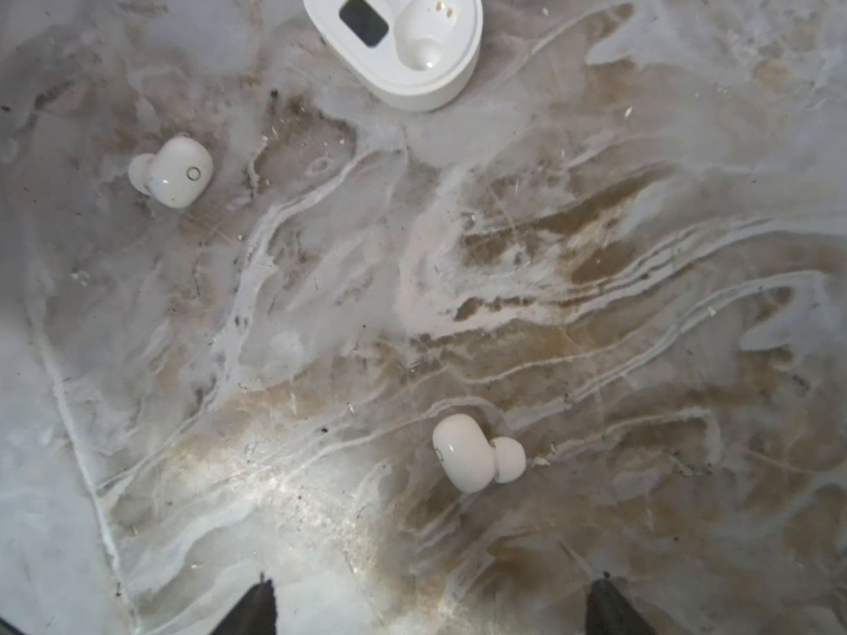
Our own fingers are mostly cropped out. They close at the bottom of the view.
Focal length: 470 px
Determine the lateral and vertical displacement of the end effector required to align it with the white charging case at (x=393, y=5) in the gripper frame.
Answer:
Move 0.3 in to the left and 4.3 in up.
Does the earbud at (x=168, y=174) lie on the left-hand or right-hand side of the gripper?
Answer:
left
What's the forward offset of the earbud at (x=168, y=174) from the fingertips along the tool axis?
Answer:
It's 3.5 in.
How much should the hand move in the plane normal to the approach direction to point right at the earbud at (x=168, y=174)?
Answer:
In the gripper's own frame, pointing the fingers straight at the earbud at (x=168, y=174) calls for a shift of 3.1 in to the left and 2.6 in up.
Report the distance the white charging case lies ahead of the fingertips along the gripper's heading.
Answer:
Around 3.9 in to go.
